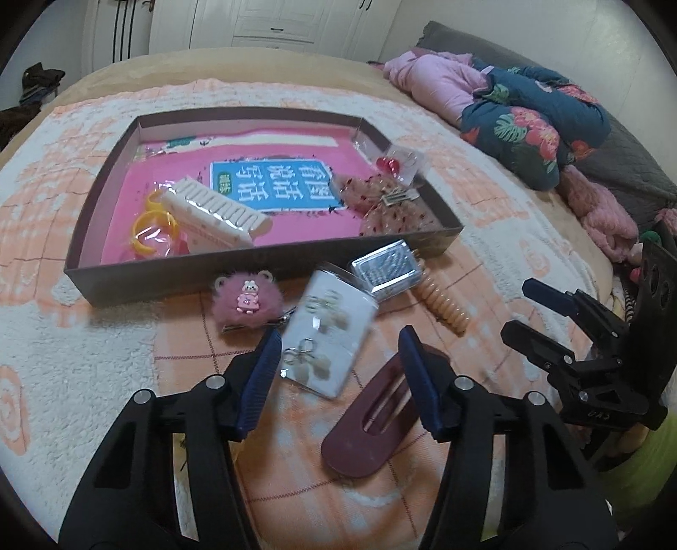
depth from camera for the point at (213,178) About 0.211 m
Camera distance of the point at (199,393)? About 0.066 m
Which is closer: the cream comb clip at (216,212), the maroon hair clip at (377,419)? The maroon hair clip
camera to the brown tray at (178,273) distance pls About 0.124 m
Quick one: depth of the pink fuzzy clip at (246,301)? About 0.124 m
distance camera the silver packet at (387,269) About 0.174 m
